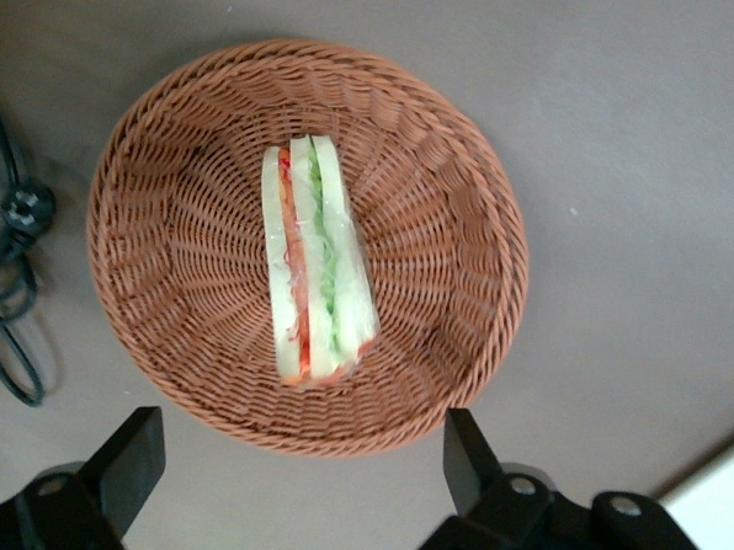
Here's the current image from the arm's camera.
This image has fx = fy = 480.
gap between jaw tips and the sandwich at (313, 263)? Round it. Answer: about 4 inches
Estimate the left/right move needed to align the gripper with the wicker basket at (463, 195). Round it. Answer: right: 3 inches
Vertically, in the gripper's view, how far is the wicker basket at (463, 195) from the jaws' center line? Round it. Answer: up: 3 inches
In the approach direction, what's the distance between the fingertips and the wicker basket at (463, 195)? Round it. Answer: about 6 inches
